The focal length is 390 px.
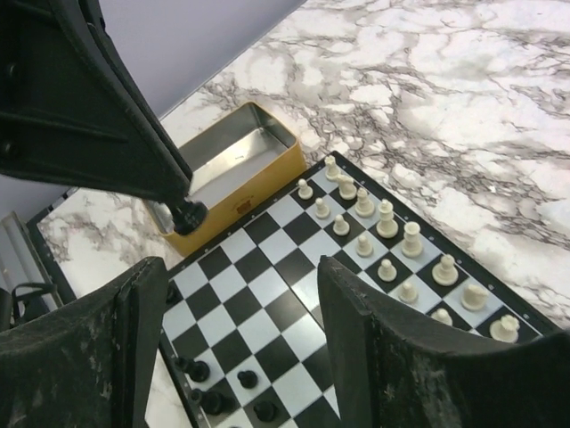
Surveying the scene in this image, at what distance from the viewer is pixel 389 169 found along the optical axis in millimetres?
445

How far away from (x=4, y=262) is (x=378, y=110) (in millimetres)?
566

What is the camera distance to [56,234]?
532mm

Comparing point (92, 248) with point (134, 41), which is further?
point (134, 41)

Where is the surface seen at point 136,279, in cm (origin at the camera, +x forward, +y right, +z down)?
(11.4, -4.5, 2.0)

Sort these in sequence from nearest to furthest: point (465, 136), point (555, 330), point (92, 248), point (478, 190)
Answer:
point (555, 330)
point (478, 190)
point (465, 136)
point (92, 248)

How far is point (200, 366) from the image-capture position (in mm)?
347

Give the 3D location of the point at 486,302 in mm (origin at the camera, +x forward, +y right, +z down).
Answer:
(325, 163, 72)

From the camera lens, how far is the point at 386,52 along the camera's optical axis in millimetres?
563

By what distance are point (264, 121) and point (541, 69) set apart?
0.331 meters

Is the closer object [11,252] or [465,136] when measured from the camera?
[465,136]

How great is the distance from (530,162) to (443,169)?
80mm

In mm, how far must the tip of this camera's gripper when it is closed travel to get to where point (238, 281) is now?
253

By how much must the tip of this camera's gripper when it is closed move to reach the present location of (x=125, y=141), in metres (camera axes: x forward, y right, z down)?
(0.005, -0.048, -0.049)

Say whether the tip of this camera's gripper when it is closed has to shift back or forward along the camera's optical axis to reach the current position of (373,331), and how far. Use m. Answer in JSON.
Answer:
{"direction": "back", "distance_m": 0.064}

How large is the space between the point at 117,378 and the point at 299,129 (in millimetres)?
454

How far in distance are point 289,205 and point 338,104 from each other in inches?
7.07

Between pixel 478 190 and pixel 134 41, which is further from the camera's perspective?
pixel 134 41

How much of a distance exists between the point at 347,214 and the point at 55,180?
30.1 cm

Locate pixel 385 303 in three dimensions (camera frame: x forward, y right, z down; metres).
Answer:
(0.097, 0.024, 0.022)

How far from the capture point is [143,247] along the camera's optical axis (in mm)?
476

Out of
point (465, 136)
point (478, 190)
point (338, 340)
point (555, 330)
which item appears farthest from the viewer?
point (465, 136)

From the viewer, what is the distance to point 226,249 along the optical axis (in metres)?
0.422

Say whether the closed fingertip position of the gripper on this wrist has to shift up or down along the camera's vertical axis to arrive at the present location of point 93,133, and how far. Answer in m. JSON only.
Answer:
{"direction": "up", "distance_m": 0.052}

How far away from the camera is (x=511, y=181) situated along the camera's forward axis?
0.399 metres

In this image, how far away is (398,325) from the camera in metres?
0.082

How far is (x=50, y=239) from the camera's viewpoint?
0.531 meters
